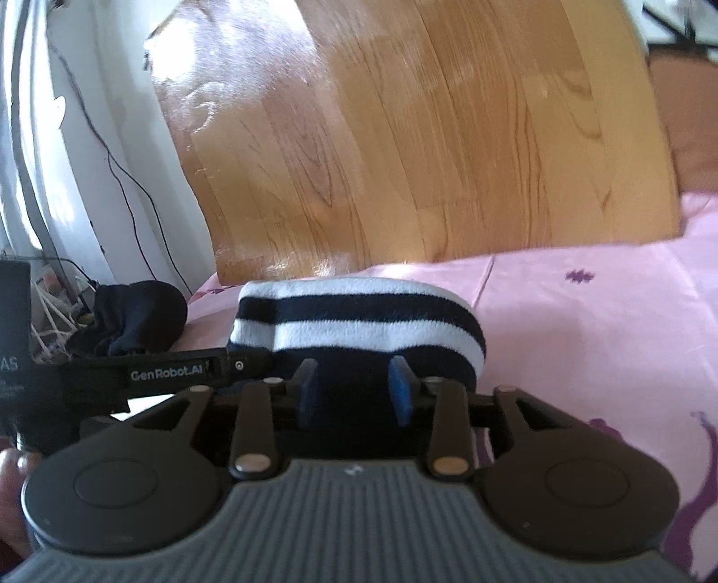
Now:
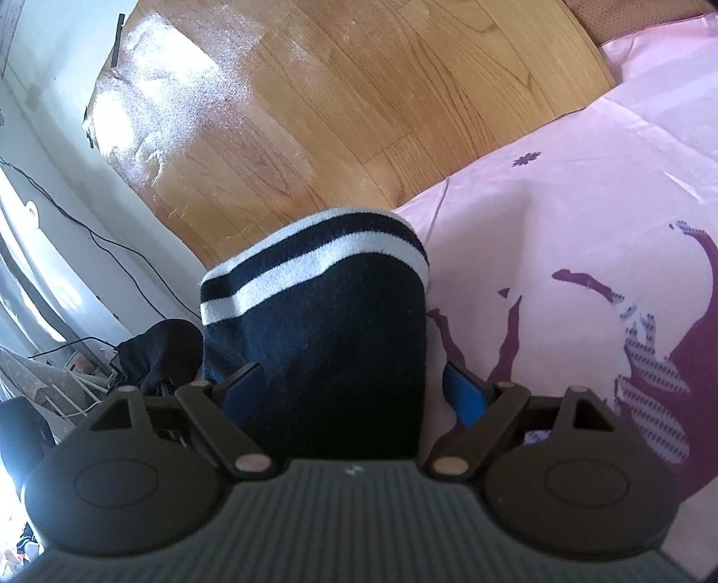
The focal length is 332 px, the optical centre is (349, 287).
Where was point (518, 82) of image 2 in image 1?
[596, 196]
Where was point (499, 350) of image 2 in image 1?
hidden
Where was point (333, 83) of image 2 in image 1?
[424, 117]
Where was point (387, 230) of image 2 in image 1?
[466, 328]
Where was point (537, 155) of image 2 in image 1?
[591, 277]
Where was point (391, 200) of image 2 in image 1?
[429, 254]
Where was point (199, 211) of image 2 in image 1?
[230, 180]
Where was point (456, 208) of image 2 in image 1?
[502, 299]
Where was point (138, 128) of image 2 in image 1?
[202, 71]
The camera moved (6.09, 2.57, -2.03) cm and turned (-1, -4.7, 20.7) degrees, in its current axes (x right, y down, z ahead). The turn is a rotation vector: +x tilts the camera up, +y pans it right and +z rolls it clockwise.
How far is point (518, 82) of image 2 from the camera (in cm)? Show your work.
Match in image 1: (596, 196)
Lens distortion: too large to triangulate
Depth by eye: about 30.1 cm
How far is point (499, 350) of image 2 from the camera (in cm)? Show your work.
Match in image 1: hidden, so can't triangulate
Depth by eye: about 14.4 cm
